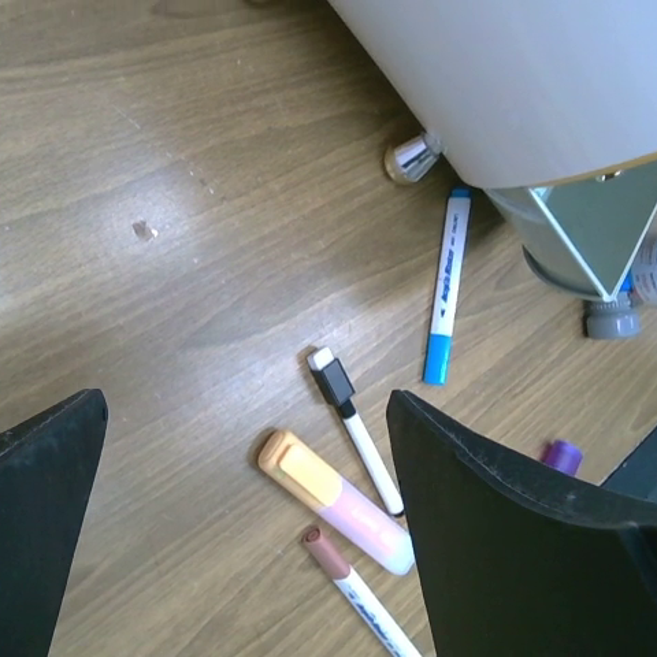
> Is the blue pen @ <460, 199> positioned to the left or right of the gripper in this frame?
Right, as far as I can tell.
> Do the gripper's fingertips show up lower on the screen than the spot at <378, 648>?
No.
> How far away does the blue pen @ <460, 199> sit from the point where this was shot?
Roughly 33.2 cm from the viewpoint.
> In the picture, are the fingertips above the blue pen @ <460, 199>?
No.
